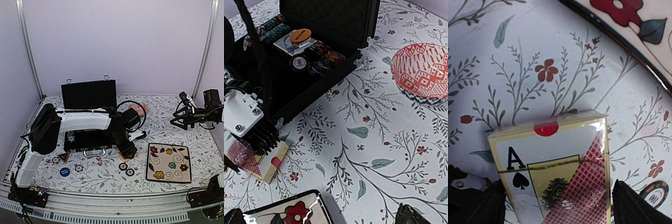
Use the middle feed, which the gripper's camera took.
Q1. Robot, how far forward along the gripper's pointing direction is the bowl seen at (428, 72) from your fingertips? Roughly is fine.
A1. 27 centimetres

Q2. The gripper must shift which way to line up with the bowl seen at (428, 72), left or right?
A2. Right

